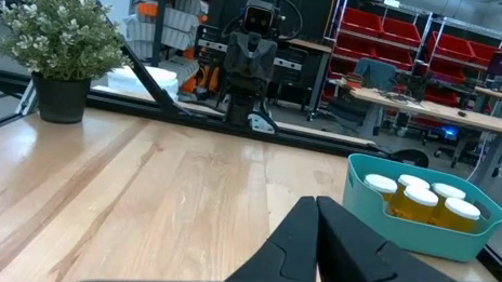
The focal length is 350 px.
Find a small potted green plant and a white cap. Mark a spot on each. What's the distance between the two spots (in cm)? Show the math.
Small potted green plant: pixel (63, 40), depth ≈ 50.7 cm
White cap: pixel (457, 205), depth ≈ 47.4 cm
Difference across the image ≈ 60.4 cm
Depth difference = 50.7 - 47.4 = 3.3 cm
Total distance = √(difference across the image² + depth difference²) = √(60.4² + 3.3²) = 60.5 cm
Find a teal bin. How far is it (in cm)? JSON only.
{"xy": [421, 238], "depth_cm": 44.3}
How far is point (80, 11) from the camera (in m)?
0.531
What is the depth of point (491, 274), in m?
0.456
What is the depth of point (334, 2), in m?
4.500
